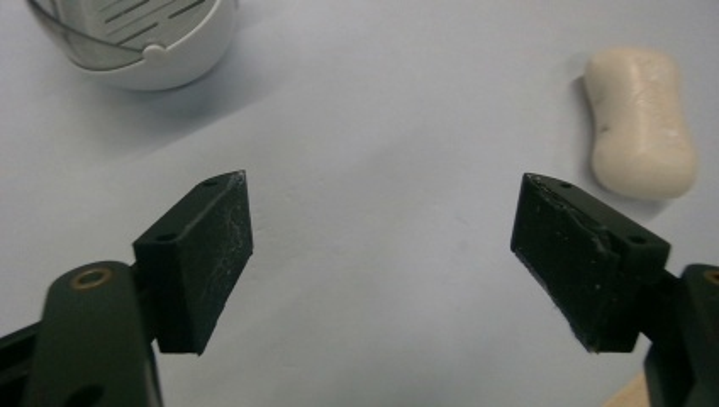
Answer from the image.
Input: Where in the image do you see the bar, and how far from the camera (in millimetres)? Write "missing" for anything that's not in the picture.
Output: (641, 121), 193 mm
